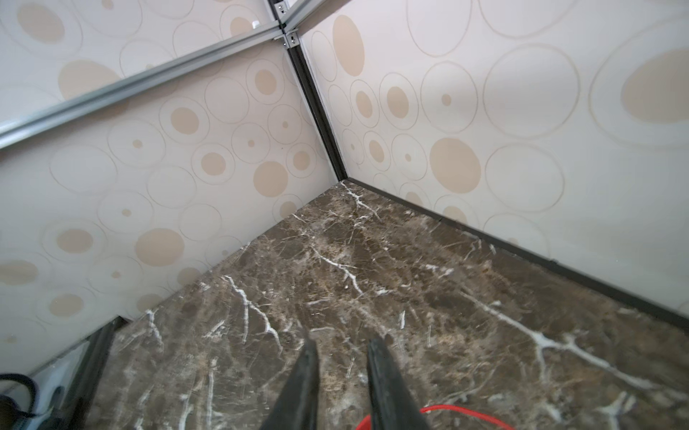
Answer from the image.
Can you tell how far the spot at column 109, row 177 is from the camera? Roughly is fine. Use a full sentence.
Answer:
The spot at column 109, row 177 lies at roughly 55 cm from the camera.
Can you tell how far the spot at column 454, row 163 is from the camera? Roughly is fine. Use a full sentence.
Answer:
The spot at column 454, row 163 lies at roughly 43 cm from the camera.
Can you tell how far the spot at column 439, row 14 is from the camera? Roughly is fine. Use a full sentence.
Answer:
The spot at column 439, row 14 lies at roughly 32 cm from the camera.
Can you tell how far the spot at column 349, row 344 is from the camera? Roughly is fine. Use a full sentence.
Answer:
The spot at column 349, row 344 lies at roughly 35 cm from the camera.
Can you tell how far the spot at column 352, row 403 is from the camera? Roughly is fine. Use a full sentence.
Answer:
The spot at column 352, row 403 lies at roughly 29 cm from the camera.
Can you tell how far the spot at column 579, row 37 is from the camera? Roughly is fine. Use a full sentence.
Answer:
The spot at column 579, row 37 lies at roughly 23 cm from the camera.
